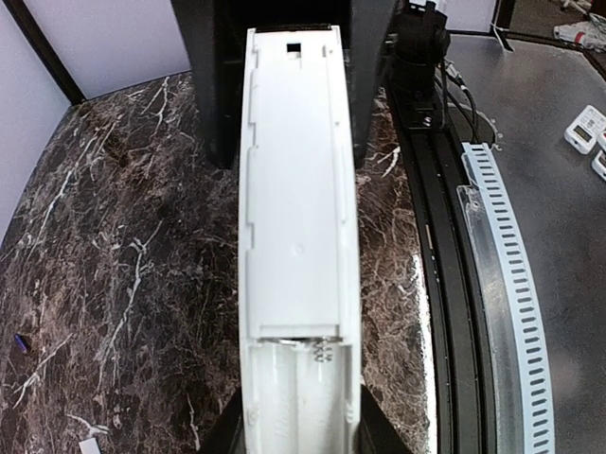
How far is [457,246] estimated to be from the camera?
32.6 centimetres

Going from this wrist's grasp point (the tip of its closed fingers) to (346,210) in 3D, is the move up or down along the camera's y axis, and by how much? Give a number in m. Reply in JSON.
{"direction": "up", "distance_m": 0.058}

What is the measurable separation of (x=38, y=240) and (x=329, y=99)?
21.97 inches

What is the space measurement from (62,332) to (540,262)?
592mm

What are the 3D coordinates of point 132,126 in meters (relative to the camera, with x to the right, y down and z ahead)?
(-0.295, -0.184, 0.518)

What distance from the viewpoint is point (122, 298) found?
13.85 inches

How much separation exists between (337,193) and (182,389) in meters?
0.302

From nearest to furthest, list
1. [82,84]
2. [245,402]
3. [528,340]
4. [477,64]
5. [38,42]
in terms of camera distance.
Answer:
[245,402] < [528,340] < [477,64] < [38,42] < [82,84]

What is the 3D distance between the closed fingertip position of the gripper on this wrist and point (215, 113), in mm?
101

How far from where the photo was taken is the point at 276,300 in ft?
0.242

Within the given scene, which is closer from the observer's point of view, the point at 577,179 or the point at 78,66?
the point at 577,179

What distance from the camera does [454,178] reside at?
14.32 inches

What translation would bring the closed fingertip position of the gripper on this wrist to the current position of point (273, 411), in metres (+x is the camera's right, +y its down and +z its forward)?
(-0.008, -0.009, -0.021)

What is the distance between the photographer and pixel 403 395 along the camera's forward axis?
10.24 inches

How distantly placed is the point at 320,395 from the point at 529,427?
0.993ft

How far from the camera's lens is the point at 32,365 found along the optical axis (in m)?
0.318

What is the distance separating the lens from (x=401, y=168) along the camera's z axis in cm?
38.3

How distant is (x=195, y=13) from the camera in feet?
0.298

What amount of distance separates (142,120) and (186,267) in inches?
12.75

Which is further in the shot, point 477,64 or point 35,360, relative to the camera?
point 477,64

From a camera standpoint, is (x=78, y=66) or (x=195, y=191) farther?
(x=78, y=66)

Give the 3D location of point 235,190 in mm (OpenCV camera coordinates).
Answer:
(-75, -47, 403)

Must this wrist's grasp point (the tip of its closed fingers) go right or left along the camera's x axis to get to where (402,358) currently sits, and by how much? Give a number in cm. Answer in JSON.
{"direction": "right", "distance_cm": 9.9}

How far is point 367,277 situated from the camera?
0.323 meters

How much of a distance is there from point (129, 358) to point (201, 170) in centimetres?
26.1

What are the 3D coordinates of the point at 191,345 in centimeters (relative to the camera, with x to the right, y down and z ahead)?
(-10.8, 12.3, 31.3)

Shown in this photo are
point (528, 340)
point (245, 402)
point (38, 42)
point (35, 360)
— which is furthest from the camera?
point (38, 42)
